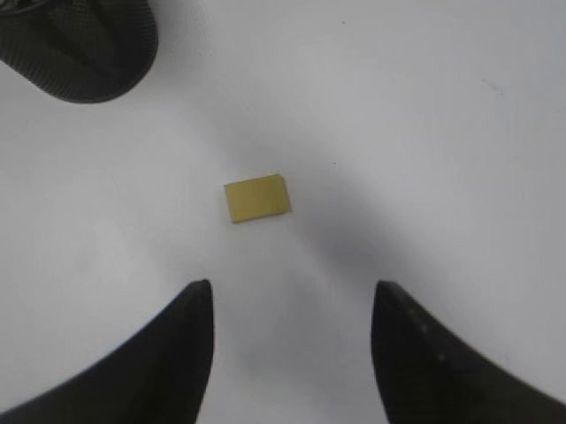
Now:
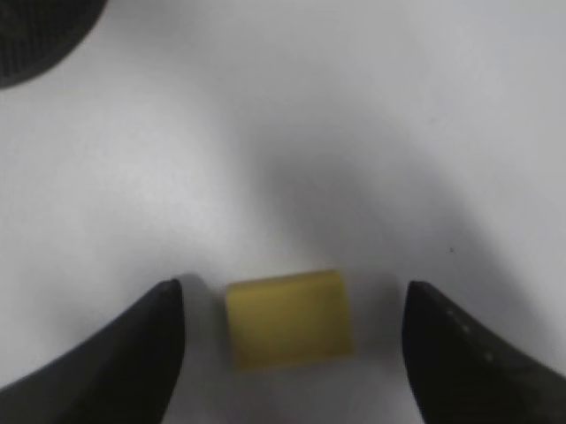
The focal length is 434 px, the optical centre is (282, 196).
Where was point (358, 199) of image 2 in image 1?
[289, 131]
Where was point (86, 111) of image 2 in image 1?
[148, 98]
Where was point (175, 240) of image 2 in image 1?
[197, 159]
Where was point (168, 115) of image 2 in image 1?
[189, 97]
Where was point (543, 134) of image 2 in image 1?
[377, 93]
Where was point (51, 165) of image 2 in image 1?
[132, 125]
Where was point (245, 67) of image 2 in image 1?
[226, 71]
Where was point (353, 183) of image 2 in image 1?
[285, 124]
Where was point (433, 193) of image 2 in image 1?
[326, 126]
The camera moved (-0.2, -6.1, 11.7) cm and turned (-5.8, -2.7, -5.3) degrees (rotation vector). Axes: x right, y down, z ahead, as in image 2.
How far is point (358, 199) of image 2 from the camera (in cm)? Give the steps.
Same point in image 1: (289, 131)
Lens distortion: small
With the camera's turn undone = (289, 131) rotated by (5.8, 2.7, 5.3) degrees = (318, 87)
Disparity in y = 87 - 199 = -112 px
Pixels from centre = 87 - 196 = -109 px
Depth = (focal length · move down - pixels from centre · move ahead) / disparity = (434 · (-6.1) - (-109) · 11.7) / (-112) = (-2647.4 - (-1275.3)) / (-112) = -1372.1 / (-112) = 12.3 cm
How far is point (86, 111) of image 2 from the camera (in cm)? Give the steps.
Same point in image 1: (148, 98)
Lens distortion: small
With the camera's turn undone = (148, 98) rotated by (5.8, 2.7, 5.3) degrees = (178, 41)
Disparity in x = 178 - 86 = 92 px
Pixels from centre = 178 - 282 = -104 px
Depth = (focal length · move right - pixels from centre · move ahead) / disparity = (434 · (-0.2) - (-104) · 11.7) / 92 = (-86.8 - (-1216.8)) / 92 = 1130 / 92 = 12.3 cm
